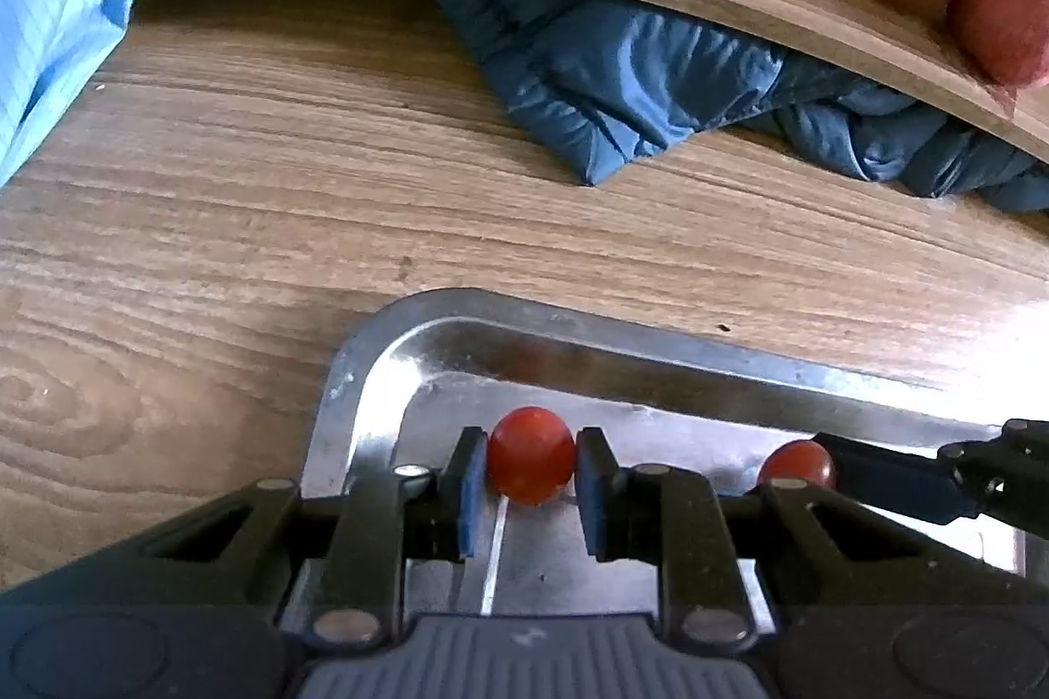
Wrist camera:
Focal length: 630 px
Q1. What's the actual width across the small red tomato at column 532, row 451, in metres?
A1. 0.024

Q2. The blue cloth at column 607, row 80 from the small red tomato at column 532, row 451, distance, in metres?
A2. 0.135

